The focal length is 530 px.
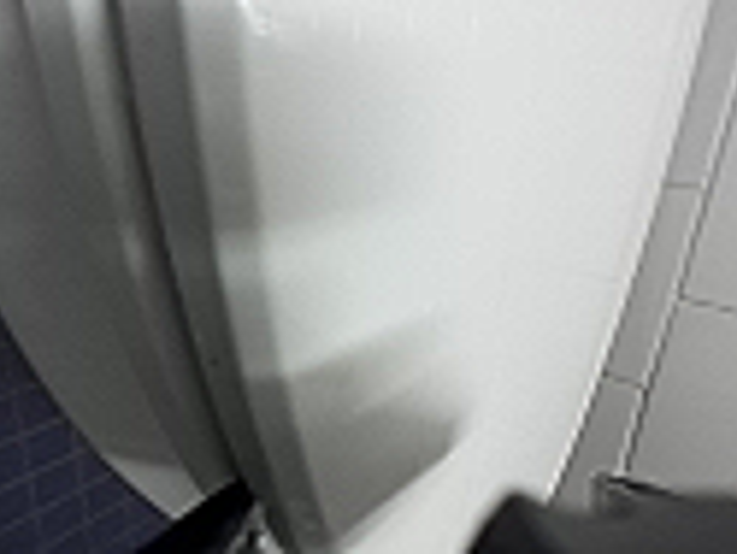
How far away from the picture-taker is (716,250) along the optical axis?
0.417 m

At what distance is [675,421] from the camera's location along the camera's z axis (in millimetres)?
446

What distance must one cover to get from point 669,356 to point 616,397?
2.43 inches

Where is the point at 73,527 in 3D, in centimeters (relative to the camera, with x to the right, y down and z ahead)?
(-35.6, 30.3, 60.7)

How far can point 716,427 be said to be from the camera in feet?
1.410

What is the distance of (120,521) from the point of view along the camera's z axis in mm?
661

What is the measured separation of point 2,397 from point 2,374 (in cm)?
2.6

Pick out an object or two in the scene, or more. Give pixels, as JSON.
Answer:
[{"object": "glossy white toilet", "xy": [439, 221]}]

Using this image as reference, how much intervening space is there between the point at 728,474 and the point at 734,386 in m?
0.075

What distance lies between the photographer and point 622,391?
473 millimetres

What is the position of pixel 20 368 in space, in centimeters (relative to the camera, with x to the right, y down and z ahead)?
(-35.5, 9.3, 51.3)

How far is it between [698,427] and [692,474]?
0.043 m

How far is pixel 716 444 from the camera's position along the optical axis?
432 mm

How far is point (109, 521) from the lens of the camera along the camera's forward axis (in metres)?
0.647

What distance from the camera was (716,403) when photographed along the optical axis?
42.7 cm
